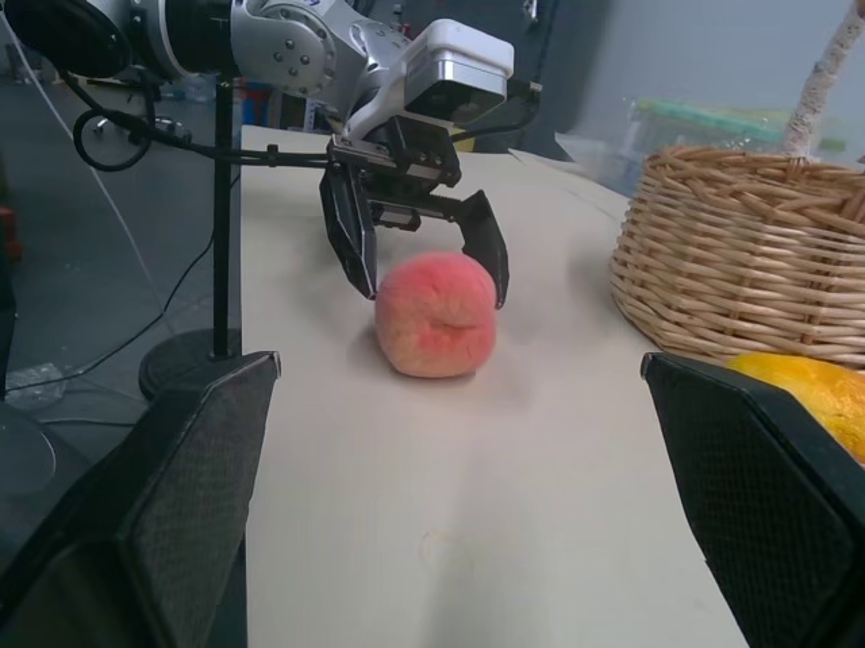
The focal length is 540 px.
Where should a text box go to avoid covering the basket seen at column 739, row 253, left or right? Left.
With sorted(objs, key=lambda o: o.x), would the basket seen at column 739, row 253 appear after or before a detection at the image's centre column? After.
